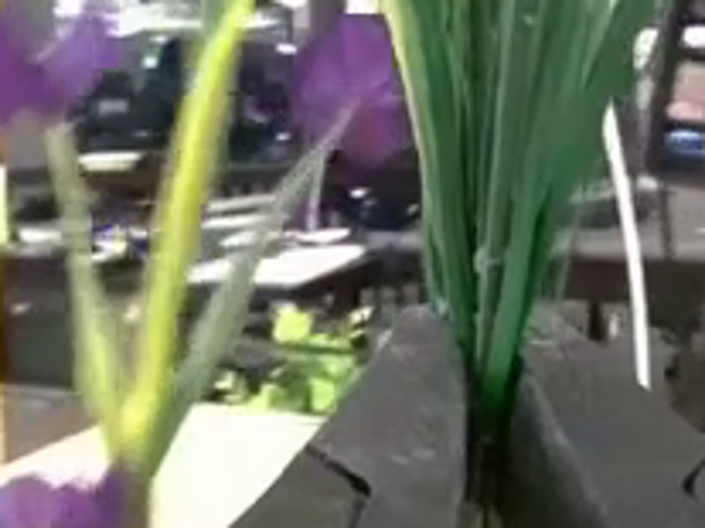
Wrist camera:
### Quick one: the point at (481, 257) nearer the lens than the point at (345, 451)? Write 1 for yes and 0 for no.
0

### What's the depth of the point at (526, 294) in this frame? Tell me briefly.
0.098 m, roughly.

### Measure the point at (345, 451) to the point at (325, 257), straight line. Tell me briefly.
Looks like 2.196 m.

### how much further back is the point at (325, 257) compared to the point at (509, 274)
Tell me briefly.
By about 2.174 m.

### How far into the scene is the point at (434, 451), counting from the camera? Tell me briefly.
Close to 0.076 m.

